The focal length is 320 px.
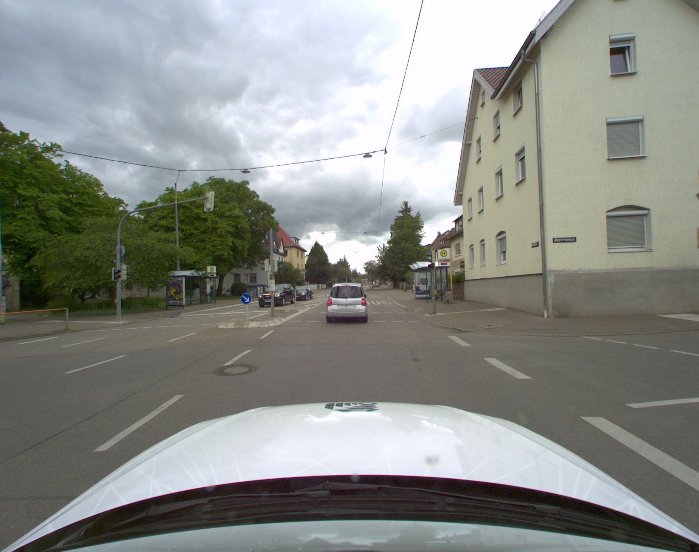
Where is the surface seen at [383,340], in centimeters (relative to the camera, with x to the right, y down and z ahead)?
(93, 175, 870)

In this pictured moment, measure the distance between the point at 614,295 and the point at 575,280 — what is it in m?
1.33

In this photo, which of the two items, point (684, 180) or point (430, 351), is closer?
point (430, 351)

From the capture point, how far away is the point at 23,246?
26.2m

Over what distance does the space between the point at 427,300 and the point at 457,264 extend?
18066 millimetres

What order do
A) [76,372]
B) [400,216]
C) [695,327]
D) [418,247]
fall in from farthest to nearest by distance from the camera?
1. [400,216]
2. [418,247]
3. [695,327]
4. [76,372]

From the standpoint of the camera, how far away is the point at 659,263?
35.9 ft

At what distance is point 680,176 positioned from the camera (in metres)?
11.0

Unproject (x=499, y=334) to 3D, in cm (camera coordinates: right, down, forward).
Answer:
(449, 173, 963)

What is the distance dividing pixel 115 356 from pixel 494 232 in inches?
641

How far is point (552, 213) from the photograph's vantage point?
1141 centimetres

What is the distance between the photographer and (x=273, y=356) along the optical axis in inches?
270

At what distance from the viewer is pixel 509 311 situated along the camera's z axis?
13.8 metres

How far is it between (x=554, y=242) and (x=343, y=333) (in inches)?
318

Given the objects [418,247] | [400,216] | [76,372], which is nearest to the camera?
[76,372]

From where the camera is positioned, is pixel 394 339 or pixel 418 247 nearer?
pixel 394 339

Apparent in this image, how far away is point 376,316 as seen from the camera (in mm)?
14881

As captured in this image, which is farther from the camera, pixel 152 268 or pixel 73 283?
pixel 152 268

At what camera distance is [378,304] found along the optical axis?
2284cm

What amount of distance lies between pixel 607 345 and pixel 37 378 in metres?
11.6

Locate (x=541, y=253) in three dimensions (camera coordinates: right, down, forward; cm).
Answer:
(701, -80, 1173)

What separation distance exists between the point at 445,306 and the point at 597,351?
11569 millimetres

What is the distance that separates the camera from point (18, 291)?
24995mm
